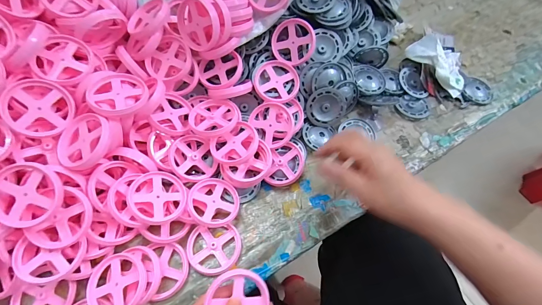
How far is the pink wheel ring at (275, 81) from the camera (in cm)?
41.0
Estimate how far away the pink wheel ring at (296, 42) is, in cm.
41.3
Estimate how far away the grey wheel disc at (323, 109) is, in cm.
42.4
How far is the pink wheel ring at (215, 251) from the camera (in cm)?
34.6
